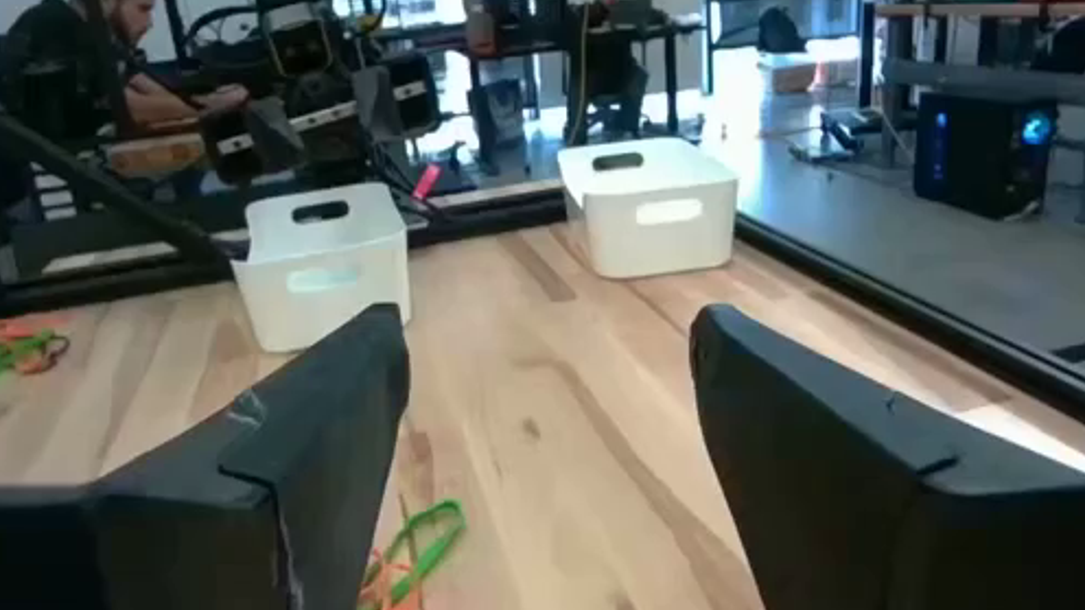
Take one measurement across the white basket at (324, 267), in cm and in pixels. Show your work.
Physical size ≈ 12.9 cm
Opposite edges: (237, 281), (406, 254)
Apparent size = √((406 − 237)² + (281 − 254)²) = 171 px
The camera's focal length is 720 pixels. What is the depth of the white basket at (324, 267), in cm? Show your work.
Depth = focal length × physical size ÷ apparent size = 720 × 12.9 ÷ 171 = 54.3 cm
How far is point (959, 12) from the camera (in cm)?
278.1
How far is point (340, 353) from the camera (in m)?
0.09
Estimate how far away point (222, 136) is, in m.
0.55
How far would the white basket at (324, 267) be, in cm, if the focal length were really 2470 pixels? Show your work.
Depth = focal length × physical size ÷ apparent size = 2470 × 12.9 ÷ 171 = 186.3 cm
